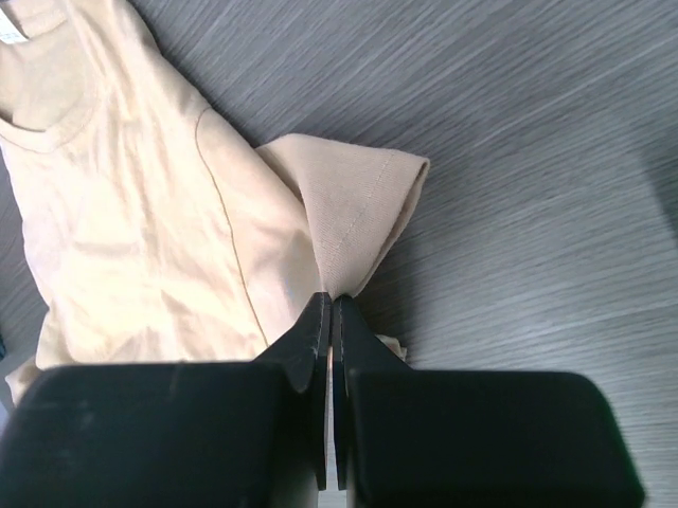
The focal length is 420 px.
What depth does the camera see the shirt at (127, 233) at?
29.8 cm.
How far back from the lens is the spot at pixel (563, 36)?
15.1 cm.
Tell me the distance between the spot at pixel (593, 140) and the shirt at (127, 233).
28.9 cm.
How far from the camera would you say the spot at pixel (566, 434) is?
3.1 cm.
Q: distance between the spot at pixel (218, 347) and the spot at pixel (30, 37)?
27.7 cm.
